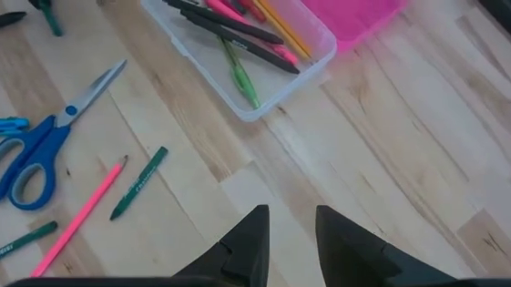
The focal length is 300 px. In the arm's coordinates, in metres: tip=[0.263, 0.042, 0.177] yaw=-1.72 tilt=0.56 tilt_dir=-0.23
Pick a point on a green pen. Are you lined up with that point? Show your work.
Green pen: at (240, 77)
Spot straight below the gripper: (265, 223)
Offset right in the image ≈ -0.027 m
Offset up in the image ≈ 0.155 m
Image right, in the arm's axes = (cos(yaw), sin(yaw)) = (cos(-1.72), sin(-1.72)) = (-0.149, -0.989)
Image up, in the arm's axes = (-sin(yaw), cos(yaw)) = (0.989, -0.149)
Move = offset right × image right + offset up × image up = -0.027 × (-0.149, -0.989) + 0.155 × (0.989, -0.149) = (0.157, 0.004) m
Target = tip + move = (0.263, 0.042) + (0.157, 0.004) = (0.420, 0.046) m
Length of the move = √(0.157² + 0.004²) = 0.157 m
Lined up (within 0.02 m)? 0.157 ≥ 0.02, so no
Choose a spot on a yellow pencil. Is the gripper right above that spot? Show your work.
Yellow pencil: at (279, 24)
Spot straight below the gripper: (265, 223)
Offset right in the image ≈ 0.016 m
Offset up in the image ≈ 0.225 m
Image right, in the arm's axes = (cos(yaw), sin(yaw)) = (cos(-1.72), sin(-1.72)) = (-0.149, -0.989)
Image up, in the arm's axes = (-sin(yaw), cos(yaw)) = (0.989, -0.149)
Move = offset right × image right + offset up × image up = 0.016 × (-0.149, -0.989) + 0.225 × (0.989, -0.149) = (0.220, -0.049) m
Target = tip + move = (0.263, 0.042) + (0.220, -0.049) = (0.483, -0.007) m
Length of the move = √(0.220² + (-0.049)²) = 0.225 m
Lined up (within 0.02 m)? 0.225 ≥ 0.02, so no
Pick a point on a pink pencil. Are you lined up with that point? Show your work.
Pink pencil: at (78, 220)
Spot straight below the gripper: (265, 223)
Offset right in the image ≈ -0.183 m
Offset up in the image ≈ 0.002 m
Image right, in the arm's axes = (cos(yaw), sin(yaw)) = (cos(-1.72), sin(-1.72)) = (-0.149, -0.989)
Image up, in the arm's axes = (-sin(yaw), cos(yaw)) = (0.989, -0.149)
Move = offset right × image right + offset up × image up = -0.183 × (-0.149, -0.989) + 0.002 × (0.989, -0.149) = (0.029, 0.181) m
Target = tip + move = (0.263, 0.042) + (0.029, 0.181) = (0.292, 0.223) m
Length of the move = √(0.029² + 0.181²) = 0.183 m
Lined up (within 0.02 m)? 0.183 ≥ 0.02, so no
